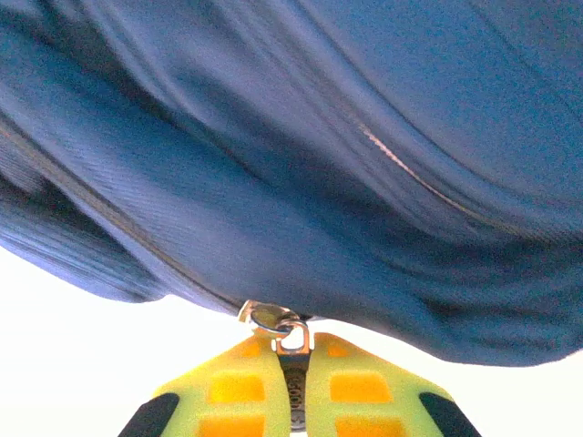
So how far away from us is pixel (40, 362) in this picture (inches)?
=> 7.2 inches.
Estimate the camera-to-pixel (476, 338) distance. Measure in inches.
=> 4.0 inches.
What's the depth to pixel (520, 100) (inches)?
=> 3.4 inches.
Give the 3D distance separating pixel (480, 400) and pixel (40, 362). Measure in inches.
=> 8.8 inches.
